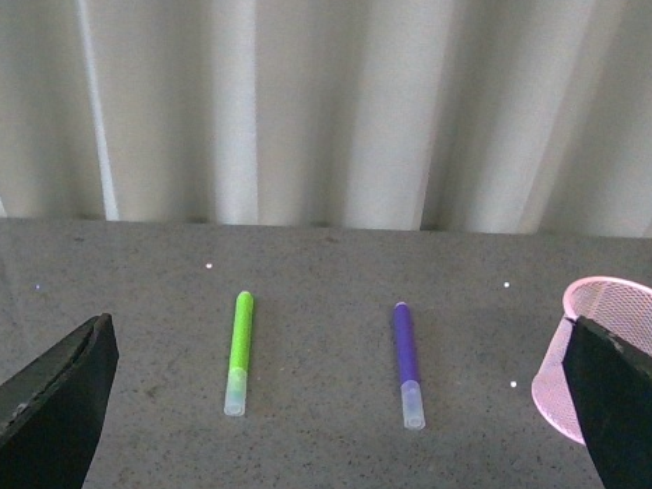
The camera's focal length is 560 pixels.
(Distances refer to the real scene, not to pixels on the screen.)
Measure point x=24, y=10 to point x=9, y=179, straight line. 18.8 centimeters
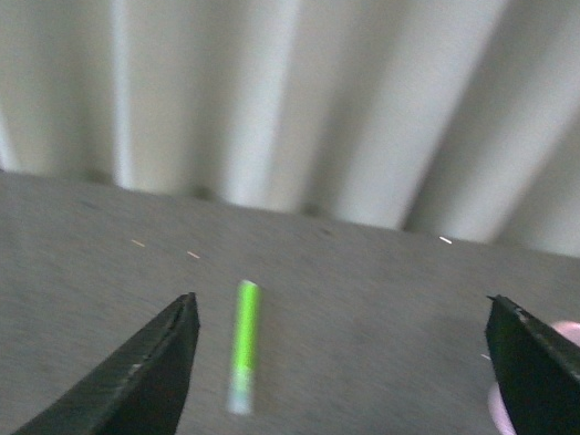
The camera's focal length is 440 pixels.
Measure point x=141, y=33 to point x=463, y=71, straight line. 33.6 centimeters
